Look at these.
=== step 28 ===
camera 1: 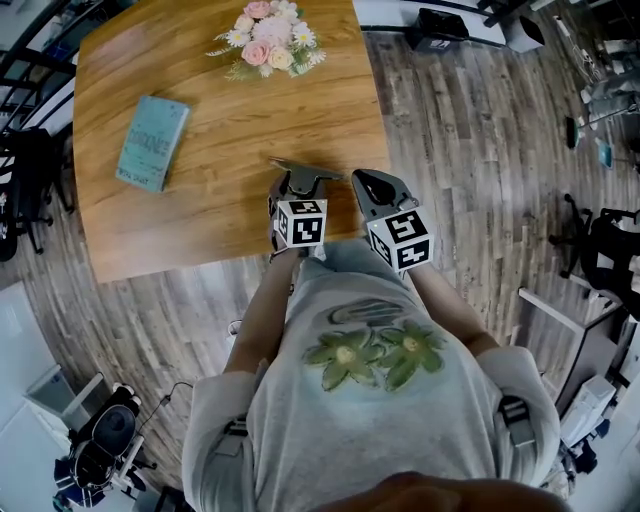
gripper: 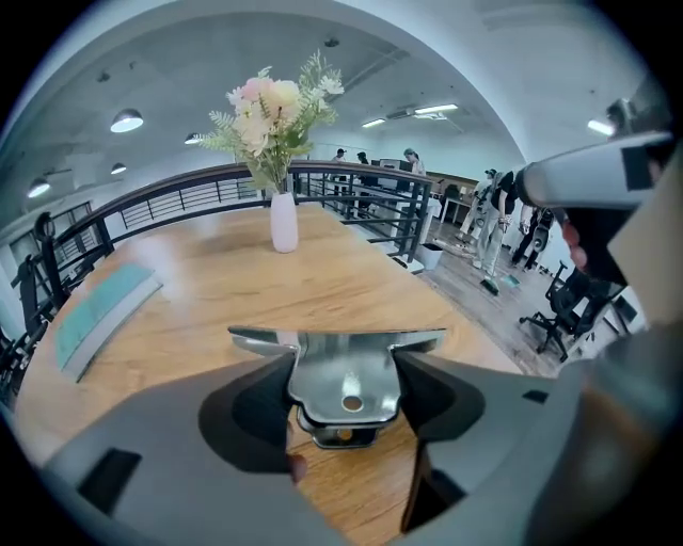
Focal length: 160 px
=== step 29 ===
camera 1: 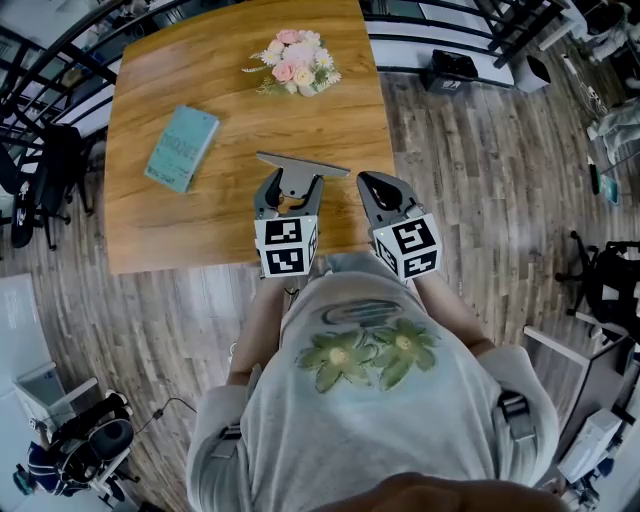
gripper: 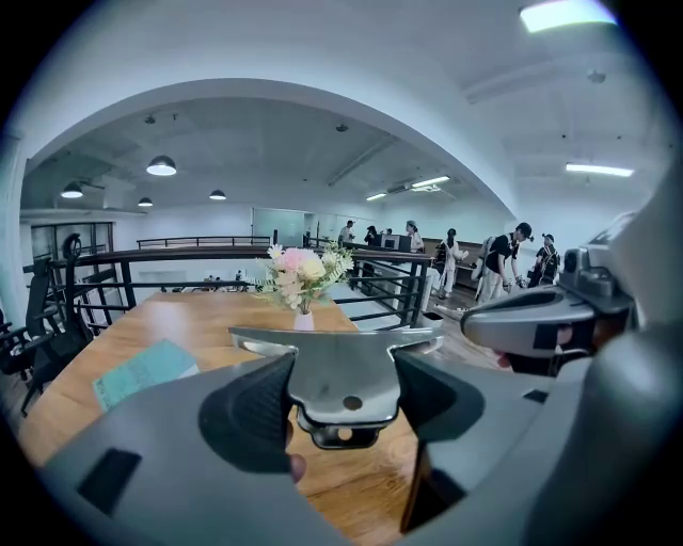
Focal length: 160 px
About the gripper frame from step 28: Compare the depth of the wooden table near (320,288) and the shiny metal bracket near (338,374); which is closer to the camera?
shiny metal bracket
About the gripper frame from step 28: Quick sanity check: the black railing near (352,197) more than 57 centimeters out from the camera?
yes
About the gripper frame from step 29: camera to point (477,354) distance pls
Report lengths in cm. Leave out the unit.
135.3
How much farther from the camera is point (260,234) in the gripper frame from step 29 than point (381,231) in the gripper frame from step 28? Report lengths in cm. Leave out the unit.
320.8
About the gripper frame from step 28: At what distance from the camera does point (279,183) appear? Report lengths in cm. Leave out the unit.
26.3
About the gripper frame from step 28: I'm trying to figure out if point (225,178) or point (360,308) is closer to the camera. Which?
point (360,308)
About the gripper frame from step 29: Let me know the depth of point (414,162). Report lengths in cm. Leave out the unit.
333.0
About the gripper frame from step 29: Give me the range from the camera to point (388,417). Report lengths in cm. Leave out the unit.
7.3
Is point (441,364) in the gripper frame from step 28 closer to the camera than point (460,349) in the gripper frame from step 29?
yes
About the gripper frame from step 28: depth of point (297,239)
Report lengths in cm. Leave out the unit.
35.1
